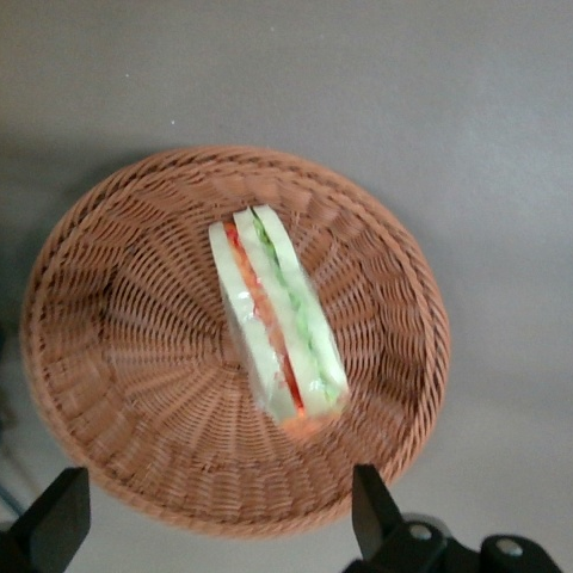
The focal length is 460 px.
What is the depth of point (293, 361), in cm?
26.1
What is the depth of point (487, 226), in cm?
33.9
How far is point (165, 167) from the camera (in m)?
0.290
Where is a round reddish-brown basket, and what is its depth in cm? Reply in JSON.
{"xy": [136, 375], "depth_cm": 37.1}
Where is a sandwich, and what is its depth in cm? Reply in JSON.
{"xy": [285, 339], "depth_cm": 26.5}
